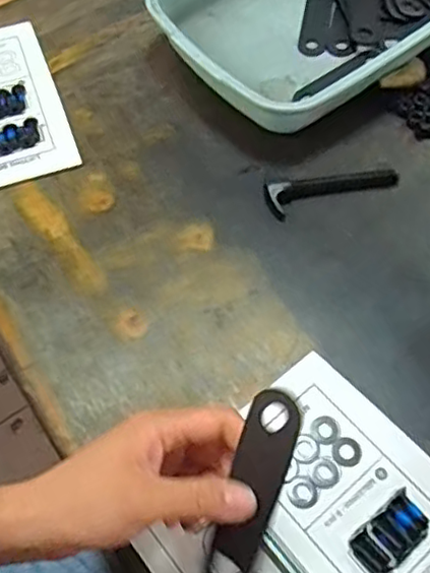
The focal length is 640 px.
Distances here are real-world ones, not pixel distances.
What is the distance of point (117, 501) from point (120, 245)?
0.275 m

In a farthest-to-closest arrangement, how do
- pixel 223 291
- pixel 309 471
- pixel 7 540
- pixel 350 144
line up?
pixel 350 144 > pixel 223 291 > pixel 309 471 > pixel 7 540

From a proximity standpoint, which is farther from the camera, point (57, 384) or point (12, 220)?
point (12, 220)

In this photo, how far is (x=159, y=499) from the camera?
32.2 centimetres

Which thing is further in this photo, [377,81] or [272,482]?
[377,81]

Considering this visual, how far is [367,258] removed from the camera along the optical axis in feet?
1.808

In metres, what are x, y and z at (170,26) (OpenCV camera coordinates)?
(-0.044, -0.253, 0.609)

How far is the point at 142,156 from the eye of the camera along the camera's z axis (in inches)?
23.86

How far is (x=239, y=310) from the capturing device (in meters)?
0.522

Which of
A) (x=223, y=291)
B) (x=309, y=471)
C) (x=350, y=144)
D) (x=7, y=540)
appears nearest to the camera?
(x=7, y=540)

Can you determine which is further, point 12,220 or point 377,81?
point 377,81

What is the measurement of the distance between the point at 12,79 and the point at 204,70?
216 millimetres

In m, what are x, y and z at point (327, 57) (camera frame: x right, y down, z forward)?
(0.118, -0.241, 0.667)

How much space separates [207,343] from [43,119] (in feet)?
0.959

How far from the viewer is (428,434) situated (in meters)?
0.476

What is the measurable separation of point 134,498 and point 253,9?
22.30 inches

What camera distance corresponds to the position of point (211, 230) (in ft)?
1.846

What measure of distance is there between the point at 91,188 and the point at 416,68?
352 mm

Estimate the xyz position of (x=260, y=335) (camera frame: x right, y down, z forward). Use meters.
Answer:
(0.036, 0.039, 0.514)

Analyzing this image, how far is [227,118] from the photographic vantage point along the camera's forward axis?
2.068 ft

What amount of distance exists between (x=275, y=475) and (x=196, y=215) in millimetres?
287

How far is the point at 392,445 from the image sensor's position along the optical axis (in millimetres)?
461

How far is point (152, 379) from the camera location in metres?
0.498
